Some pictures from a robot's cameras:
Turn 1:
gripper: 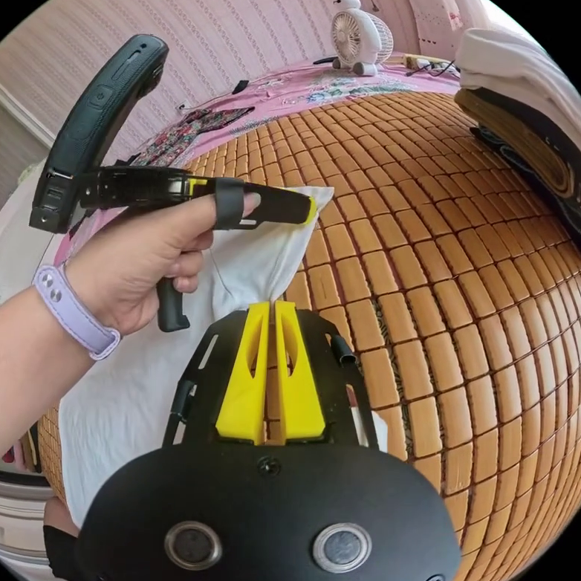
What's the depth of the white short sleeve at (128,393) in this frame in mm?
169 mm

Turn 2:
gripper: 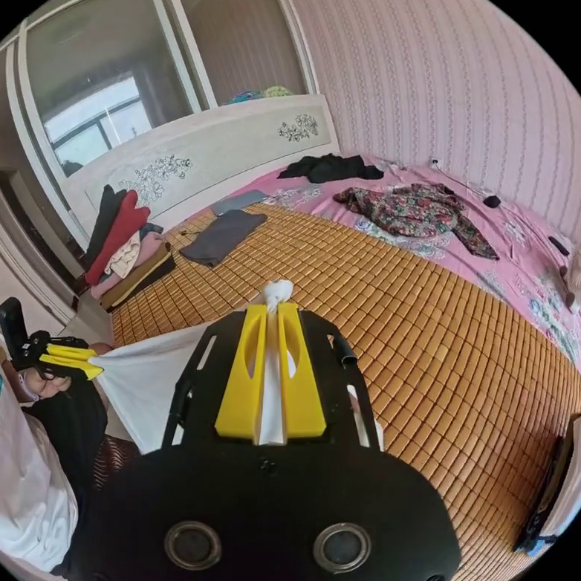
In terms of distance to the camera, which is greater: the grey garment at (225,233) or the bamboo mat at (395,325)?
the grey garment

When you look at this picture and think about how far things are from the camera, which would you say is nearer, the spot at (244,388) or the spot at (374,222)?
the spot at (244,388)

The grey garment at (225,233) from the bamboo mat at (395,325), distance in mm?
598 mm

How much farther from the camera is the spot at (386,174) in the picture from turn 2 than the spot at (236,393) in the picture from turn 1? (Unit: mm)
910 mm

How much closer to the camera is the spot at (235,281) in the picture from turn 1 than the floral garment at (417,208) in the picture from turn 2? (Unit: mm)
431 mm

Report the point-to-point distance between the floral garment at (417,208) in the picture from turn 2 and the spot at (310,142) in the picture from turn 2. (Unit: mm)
979 mm

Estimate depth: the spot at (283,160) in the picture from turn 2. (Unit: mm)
1154 mm

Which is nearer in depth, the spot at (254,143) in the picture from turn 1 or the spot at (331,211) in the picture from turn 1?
the spot at (331,211) in the picture from turn 1

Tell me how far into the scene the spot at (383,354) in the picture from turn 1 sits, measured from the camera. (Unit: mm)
121 mm

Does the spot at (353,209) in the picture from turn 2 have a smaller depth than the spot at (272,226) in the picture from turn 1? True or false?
false

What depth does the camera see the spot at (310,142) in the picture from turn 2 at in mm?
1217 mm

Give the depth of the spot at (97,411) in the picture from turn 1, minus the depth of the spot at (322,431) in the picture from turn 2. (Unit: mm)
115 mm

